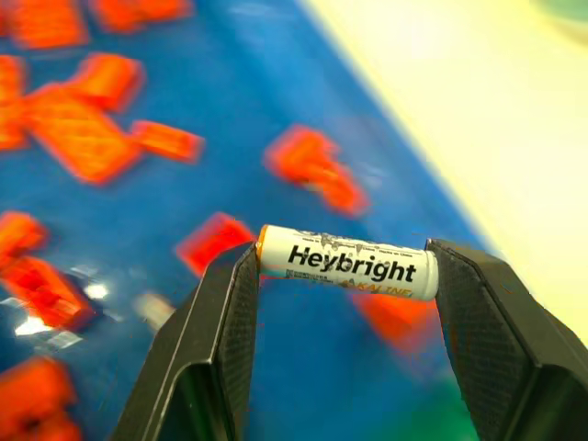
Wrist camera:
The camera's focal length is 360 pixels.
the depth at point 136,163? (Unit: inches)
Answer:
Point 136,163 sits about 7.4 in away.
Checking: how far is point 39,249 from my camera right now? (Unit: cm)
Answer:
Estimated at 16.5 cm.
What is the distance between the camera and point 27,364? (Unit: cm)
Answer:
Point 27,364 sits about 14.5 cm away.
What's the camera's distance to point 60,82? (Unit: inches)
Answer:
Maybe 7.8 in.
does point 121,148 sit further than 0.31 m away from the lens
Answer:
no
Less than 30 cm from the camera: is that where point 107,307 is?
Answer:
yes
